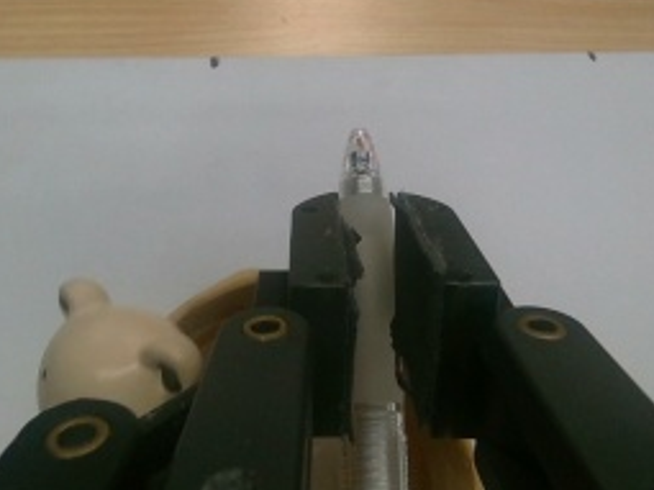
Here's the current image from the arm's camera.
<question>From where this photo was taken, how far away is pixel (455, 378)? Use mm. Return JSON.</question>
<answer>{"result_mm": 83}</answer>
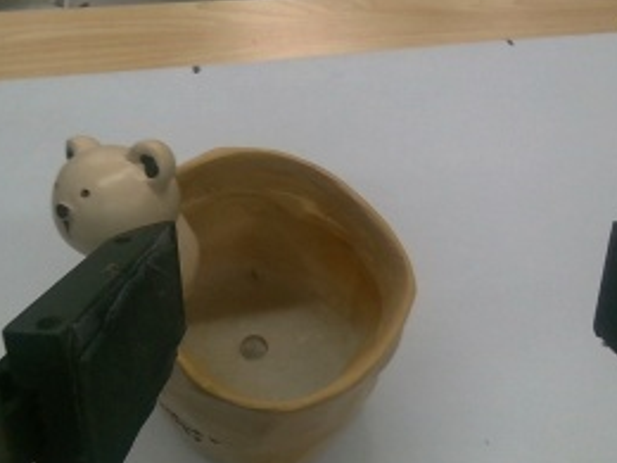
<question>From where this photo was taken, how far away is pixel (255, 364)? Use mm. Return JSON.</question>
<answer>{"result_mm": 183}</answer>
